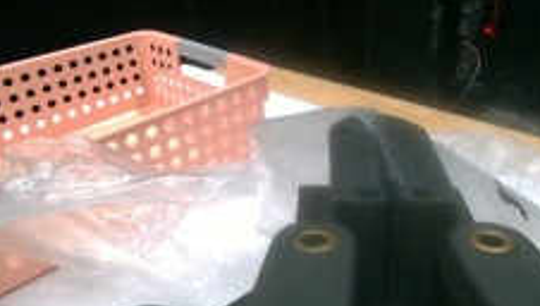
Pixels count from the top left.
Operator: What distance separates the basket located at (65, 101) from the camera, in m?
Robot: 0.534 m.
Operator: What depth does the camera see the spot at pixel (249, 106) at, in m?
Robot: About 0.424 m.
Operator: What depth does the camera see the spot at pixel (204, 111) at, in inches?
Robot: The depth is 15.7 in.
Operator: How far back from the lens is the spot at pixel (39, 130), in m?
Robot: It's roughly 0.522 m from the lens.
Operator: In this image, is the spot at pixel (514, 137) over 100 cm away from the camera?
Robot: No.
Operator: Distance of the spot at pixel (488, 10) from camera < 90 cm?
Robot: No.
